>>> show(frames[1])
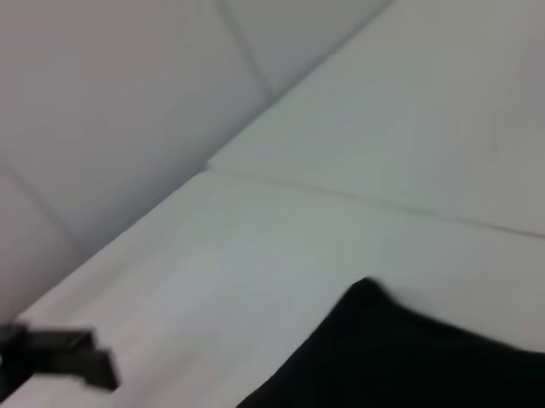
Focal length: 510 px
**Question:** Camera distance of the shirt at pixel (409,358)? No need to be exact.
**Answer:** 329 millimetres.

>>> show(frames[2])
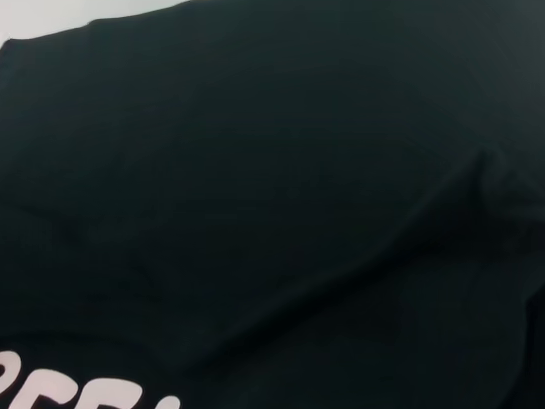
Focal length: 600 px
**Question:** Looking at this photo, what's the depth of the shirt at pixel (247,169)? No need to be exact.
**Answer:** 373 millimetres.

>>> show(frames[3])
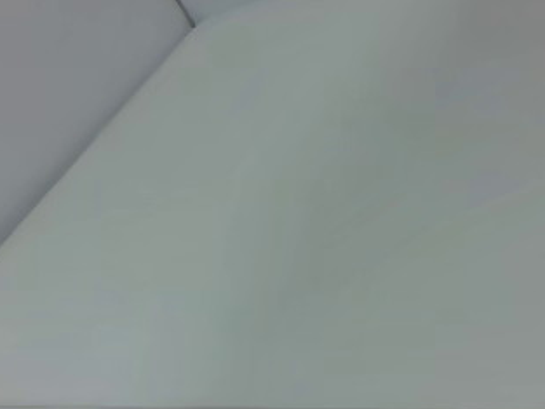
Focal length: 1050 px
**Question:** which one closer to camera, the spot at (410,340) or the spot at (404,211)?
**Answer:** The spot at (410,340).

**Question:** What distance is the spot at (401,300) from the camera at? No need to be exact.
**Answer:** 583 millimetres.

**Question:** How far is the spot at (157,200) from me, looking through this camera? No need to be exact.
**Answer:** 882 millimetres.

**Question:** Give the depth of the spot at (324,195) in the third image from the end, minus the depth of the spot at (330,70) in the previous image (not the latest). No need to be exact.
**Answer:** 160 millimetres.

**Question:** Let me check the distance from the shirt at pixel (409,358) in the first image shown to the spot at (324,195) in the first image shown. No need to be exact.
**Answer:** 266 millimetres.

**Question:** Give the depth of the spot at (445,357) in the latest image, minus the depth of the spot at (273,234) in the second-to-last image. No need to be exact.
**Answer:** 197 millimetres.

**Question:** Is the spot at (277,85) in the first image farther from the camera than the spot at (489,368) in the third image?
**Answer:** Yep.

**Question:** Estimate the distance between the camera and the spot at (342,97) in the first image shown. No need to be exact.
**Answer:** 762 millimetres.

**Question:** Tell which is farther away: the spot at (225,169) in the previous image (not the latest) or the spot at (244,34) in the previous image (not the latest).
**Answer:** The spot at (244,34) in the previous image (not the latest).

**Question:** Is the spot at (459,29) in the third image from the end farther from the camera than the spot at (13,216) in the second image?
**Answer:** Yep.

